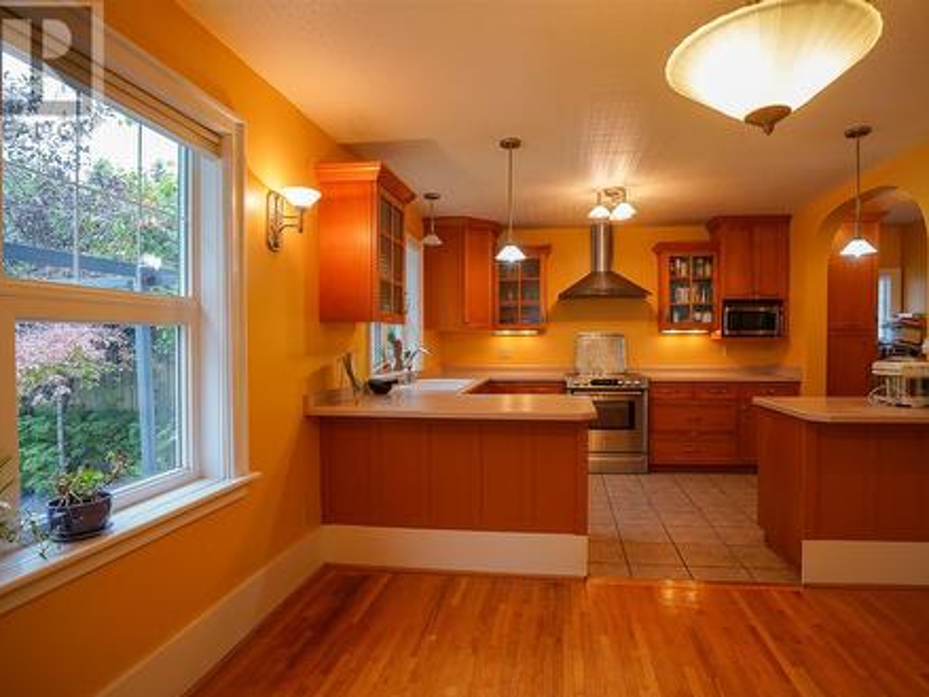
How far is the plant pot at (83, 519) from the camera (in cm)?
138.4
